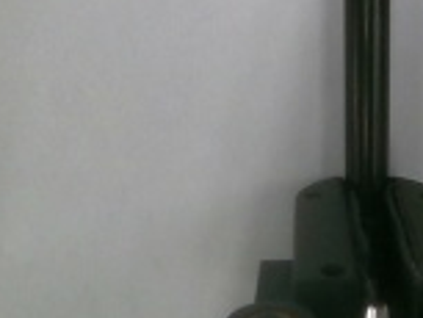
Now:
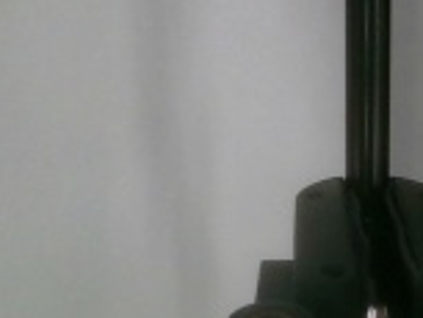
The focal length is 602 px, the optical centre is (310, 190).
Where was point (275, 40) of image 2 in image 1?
out of view
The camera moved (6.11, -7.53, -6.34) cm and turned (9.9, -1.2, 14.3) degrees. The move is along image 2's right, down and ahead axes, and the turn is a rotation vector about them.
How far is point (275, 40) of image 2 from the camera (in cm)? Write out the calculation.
Match in image 1: out of view, so can't triangulate
Estimated depth ≈ 17.3 cm
